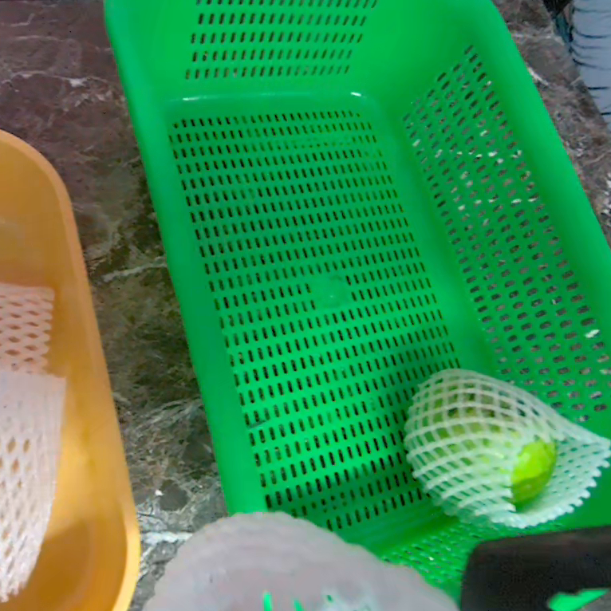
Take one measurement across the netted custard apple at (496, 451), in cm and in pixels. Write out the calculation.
Actual span ≈ 7.4 cm
Edges: (458, 517), (531, 394)
Apparent span = sqrt((531 - 458)^2 + (517 - 394)^2) = 143 px
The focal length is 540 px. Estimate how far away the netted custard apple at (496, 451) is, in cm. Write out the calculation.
Depth = focal length * actual span / apparent span = 540 * 7.4 / 143 = 27.9 cm
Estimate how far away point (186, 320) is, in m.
0.232
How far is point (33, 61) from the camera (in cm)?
36.3
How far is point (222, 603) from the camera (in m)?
0.094
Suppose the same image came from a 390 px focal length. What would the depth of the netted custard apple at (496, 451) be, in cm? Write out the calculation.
Depth = focal length * actual span / apparent span = 390 * 7.4 / 143 = 20.2 cm
